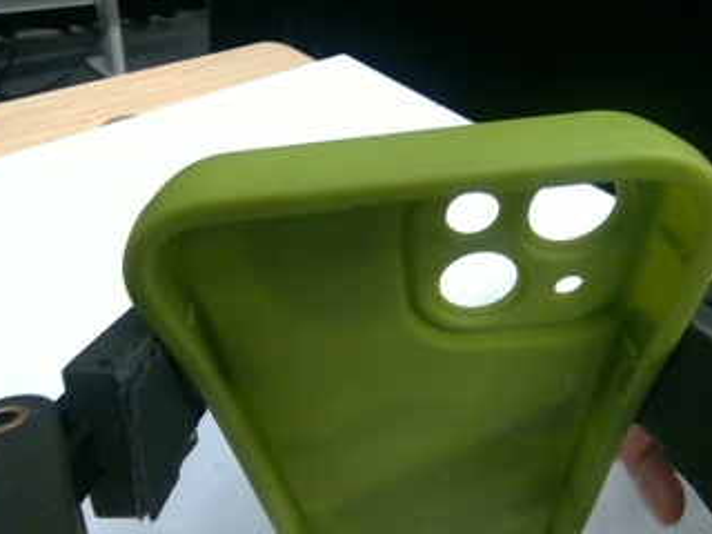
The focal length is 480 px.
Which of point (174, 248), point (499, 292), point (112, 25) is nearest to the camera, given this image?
point (174, 248)

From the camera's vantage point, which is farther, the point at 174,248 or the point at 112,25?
the point at 112,25

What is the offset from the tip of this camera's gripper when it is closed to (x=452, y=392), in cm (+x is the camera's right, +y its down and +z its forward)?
(0.4, 1.5, -2.8)

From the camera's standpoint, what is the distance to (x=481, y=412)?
89mm

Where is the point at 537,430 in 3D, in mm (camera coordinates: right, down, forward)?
(35, 32, 92)

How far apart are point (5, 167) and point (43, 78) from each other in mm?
1688

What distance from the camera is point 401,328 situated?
76 mm

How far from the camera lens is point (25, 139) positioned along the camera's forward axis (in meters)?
0.361

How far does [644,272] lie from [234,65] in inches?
20.51

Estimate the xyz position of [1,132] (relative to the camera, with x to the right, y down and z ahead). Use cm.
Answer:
(-26.1, -9.9, 36.0)

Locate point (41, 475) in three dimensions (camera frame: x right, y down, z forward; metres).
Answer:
(-0.035, 0.023, 0.054)

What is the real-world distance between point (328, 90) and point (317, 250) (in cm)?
42.7

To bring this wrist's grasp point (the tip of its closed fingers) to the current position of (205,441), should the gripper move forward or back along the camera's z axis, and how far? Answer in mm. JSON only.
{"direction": "forward", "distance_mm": 98}

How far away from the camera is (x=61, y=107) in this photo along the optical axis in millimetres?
396

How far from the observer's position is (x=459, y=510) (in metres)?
0.115

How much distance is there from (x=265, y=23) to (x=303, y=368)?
162.1 cm

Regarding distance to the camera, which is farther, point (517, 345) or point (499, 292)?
point (499, 292)

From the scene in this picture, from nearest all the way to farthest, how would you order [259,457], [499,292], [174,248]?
[174,248], [259,457], [499,292]

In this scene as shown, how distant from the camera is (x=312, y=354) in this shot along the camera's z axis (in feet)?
0.261

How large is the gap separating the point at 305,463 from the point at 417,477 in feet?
0.080

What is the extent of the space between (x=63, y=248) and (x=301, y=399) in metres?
0.239

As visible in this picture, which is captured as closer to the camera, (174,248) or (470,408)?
(174,248)

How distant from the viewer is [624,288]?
2.84 inches

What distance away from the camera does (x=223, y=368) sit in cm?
7.8

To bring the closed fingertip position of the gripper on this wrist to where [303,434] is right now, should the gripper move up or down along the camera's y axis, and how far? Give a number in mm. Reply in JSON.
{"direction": "down", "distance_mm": 25}

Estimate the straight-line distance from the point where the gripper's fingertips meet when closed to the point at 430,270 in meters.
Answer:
0.043

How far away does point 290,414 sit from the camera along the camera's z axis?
0.089 meters
